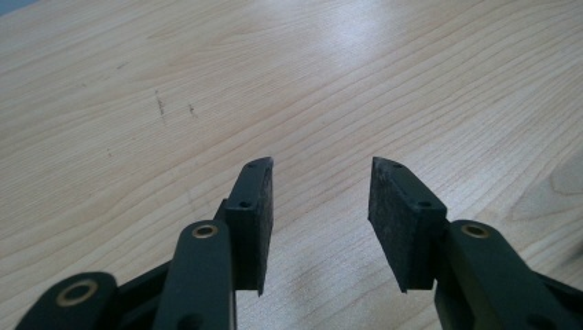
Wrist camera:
The camera is separated from the spot at (538, 226) by 13.9 centimeters.
Going straight from the spot at (568, 195) to the spot at (538, 226) covers 2.4 centimeters.
Checking the spot at (50, 263) against the spot at (201, 231), the one with less depth is the spot at (201, 231).
The spot at (568, 195) sits 14.4 centimeters from the camera.
